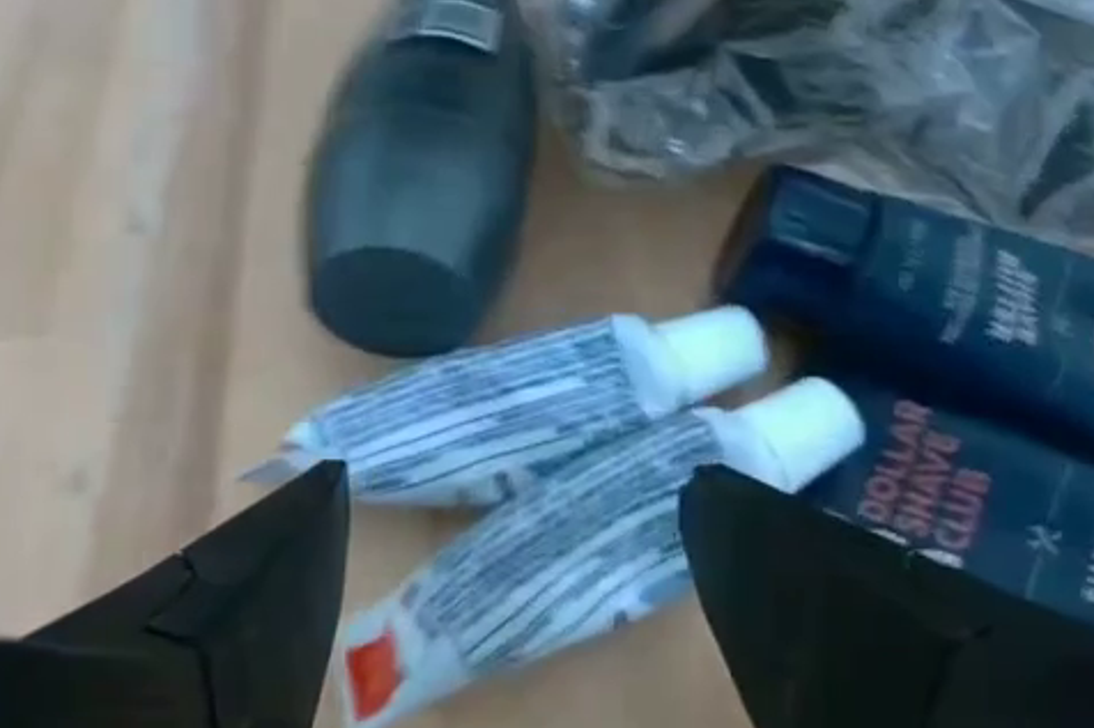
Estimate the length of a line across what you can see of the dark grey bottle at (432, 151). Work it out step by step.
Physical size ≈ 4.3 cm
Endpoints: (322, 131), (532, 170)
Size in the image = √((532 - 322)² + (170 - 131)²) = 214 px
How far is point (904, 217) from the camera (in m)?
0.14
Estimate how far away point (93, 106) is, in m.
0.20
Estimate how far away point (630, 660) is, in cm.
13.4
